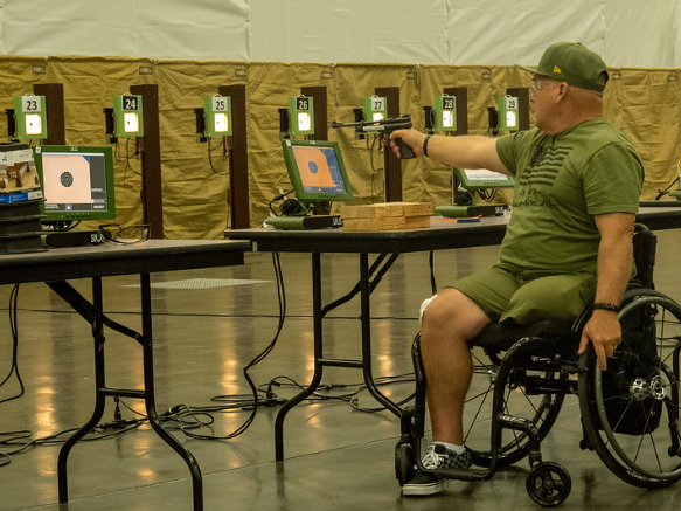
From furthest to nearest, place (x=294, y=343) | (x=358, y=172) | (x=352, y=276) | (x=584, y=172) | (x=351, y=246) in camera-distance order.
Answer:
(x=358, y=172) → (x=352, y=276) → (x=294, y=343) → (x=351, y=246) → (x=584, y=172)

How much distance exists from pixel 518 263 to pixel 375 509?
35.0 inches

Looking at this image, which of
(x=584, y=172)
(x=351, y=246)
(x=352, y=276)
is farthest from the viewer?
(x=352, y=276)

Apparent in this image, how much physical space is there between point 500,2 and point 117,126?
935 centimetres

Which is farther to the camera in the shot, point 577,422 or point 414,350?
point 577,422

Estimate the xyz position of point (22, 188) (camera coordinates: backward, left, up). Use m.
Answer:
(-6.45, 0.94, 0.20)

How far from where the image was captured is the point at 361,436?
8.01m

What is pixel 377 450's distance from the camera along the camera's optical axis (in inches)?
297

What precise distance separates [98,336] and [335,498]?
3.13 feet

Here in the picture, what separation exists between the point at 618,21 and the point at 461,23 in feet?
11.6

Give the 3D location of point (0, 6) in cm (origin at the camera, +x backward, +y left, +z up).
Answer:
(-2054, 320, 235)

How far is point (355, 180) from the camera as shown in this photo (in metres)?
24.7

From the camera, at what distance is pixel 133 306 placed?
51.8 ft

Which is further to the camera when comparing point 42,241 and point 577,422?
point 577,422

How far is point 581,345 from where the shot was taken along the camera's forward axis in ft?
19.7

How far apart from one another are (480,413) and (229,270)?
12.4 meters

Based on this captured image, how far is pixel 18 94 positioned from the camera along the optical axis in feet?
67.1

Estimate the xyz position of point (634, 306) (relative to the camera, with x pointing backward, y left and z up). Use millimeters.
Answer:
(-6221, -841, -147)

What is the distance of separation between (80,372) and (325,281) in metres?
7.63

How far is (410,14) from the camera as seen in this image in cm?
2581

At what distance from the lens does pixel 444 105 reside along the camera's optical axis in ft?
68.0

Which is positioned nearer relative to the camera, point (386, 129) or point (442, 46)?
point (386, 129)

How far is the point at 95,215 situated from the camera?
7727mm
